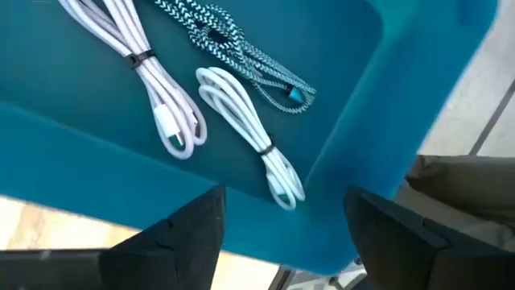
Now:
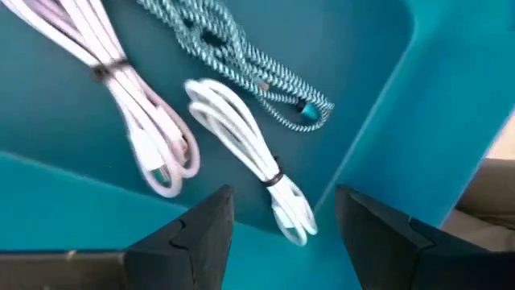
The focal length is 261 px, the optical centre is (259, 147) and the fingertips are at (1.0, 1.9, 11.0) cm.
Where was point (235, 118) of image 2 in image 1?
[235, 97]
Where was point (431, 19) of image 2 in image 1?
[397, 20]
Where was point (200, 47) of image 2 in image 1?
[208, 42]
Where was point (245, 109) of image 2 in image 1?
[242, 91]
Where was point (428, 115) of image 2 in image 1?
[394, 98]
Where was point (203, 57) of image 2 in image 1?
[209, 49]
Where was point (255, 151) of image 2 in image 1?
[252, 126]
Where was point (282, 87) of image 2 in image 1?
[272, 74]
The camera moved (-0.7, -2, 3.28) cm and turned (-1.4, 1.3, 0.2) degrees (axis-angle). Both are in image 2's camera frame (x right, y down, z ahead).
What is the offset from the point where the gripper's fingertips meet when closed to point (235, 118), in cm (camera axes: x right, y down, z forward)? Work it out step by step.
Match in image 1: (235, 97)
Lens distortion: small
With the camera's turn undone = (235, 97) rotated by (1.4, -1.3, -0.2) degrees = (229, 90)
Disparity in y = 90 − 118 = -28 px
Pixels from centre = 90 − 147 = -57 px
Depth = (focal length × move down − pixels from centre × move ahead) / disparity = (261 × (-2) − (-57) × 3.28) / (-28) = (-522 − (-186.96)) / (-28) = -335.04 / (-28) = 12.0 cm
Right of the camera = (x − centre x) × depth / focal length = (235 − 259) × 12.0 / 261 = -1.1 cm
Down from the camera = (y − centre y) × depth / focal length = (118 − 147) × 12.0 / 261 = -1.3 cm
Offset = (right, down, depth) − fingertips = (-1.1, -1.3, 12.0) − (1.0, 1.9, 11.0) = (-2.1, -3.2, 1.0) cm
If I closed now, would that point be between the fingertips? no
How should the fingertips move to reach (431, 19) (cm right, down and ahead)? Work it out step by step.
Match in image 1: (397, 20)
Lens distortion: small
With the camera's turn undone = (397, 20) rotated by (1.4, -1.3, -0.2) degrees = (391, 13)
Disparity in x = 391 − 431 = -40 px
Pixels from centre = 391 − 259 = 132 px
Depth = (focal length × move right − pixels from centre × move ahead) / disparity = (261 × (-0.7) − 132 × 3.28) / (-40) = (-182.7 − 432.96) / (-40) = -615.66 / (-40) = 15.4 cm
Right of the camera ≈ 10.3 cm
Down from the camera ≈ -7.6 cm
Offset = (right, down, depth) − fingertips = (10.3, -7.6, 15.4) − (1.0, 1.9, 11.0) = (9.3, -9.5, 4.4) cm
If I closed now, would that point be between the fingertips? no
